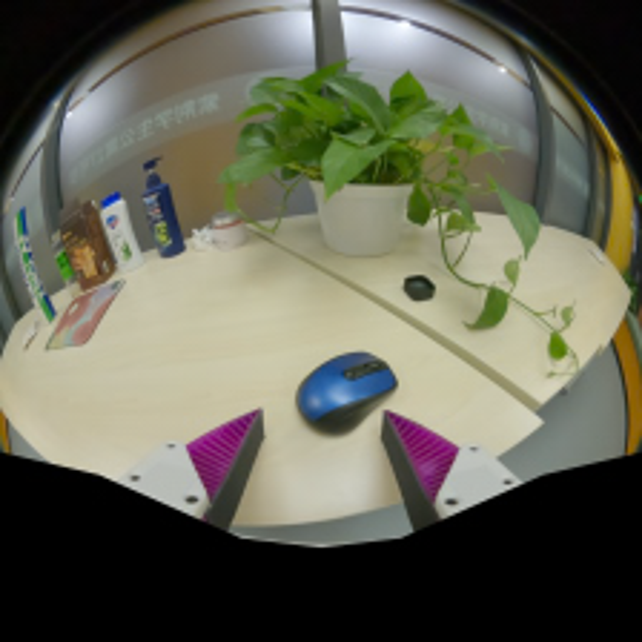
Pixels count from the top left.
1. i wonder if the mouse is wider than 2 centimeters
Yes.
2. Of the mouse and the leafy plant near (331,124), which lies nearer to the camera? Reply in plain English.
the mouse
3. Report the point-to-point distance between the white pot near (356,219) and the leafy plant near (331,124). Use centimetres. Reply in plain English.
Somewhere around 15.5 centimeters.
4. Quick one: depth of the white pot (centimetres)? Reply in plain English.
The camera is 36.3 centimeters from the white pot.
